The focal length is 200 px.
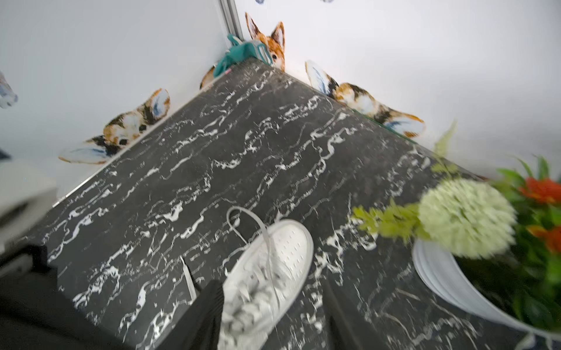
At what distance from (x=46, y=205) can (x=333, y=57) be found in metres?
0.780

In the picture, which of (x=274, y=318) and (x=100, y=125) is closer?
(x=274, y=318)

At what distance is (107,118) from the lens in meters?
0.502

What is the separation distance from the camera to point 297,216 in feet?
1.156

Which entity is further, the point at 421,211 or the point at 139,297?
the point at 139,297

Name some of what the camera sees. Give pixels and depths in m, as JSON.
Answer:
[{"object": "shoe", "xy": [273, 263], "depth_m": 0.261}]

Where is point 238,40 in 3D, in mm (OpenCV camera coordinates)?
(-101, -377, 580)

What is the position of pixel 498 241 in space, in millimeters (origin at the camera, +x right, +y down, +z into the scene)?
(187, 49, 161)

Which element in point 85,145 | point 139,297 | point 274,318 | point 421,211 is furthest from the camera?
point 85,145

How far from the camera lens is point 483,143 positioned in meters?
0.327

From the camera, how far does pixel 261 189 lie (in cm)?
38.9

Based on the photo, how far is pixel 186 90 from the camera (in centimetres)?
60.3

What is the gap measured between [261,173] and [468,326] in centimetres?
36.9

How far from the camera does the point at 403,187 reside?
0.349 meters

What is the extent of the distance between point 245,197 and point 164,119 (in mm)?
333

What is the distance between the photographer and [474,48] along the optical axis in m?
0.265

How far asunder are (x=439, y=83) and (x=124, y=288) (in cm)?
62.3

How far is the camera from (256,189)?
0.390 m
